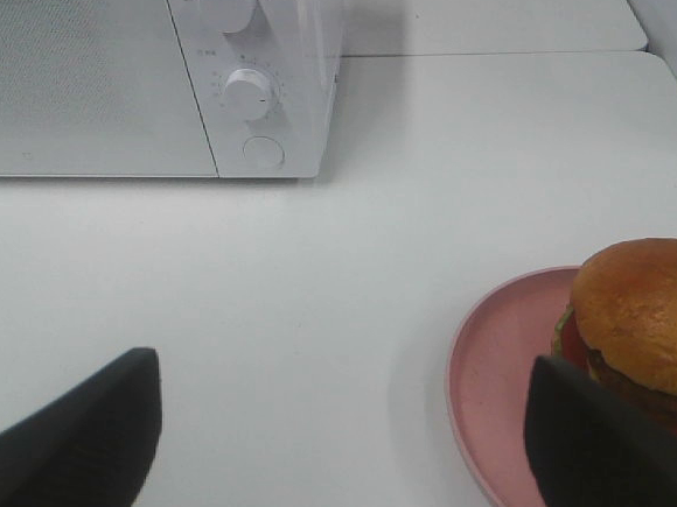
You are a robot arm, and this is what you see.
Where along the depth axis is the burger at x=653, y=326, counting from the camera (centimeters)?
26 centimeters.

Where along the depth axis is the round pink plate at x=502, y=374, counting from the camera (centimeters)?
37 centimeters.

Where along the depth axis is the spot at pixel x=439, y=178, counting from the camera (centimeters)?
52 centimeters.

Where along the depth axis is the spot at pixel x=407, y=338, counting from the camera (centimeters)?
41 centimeters.

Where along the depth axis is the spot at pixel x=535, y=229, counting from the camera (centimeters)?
47 centimeters.

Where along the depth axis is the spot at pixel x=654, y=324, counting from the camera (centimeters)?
26 centimeters.

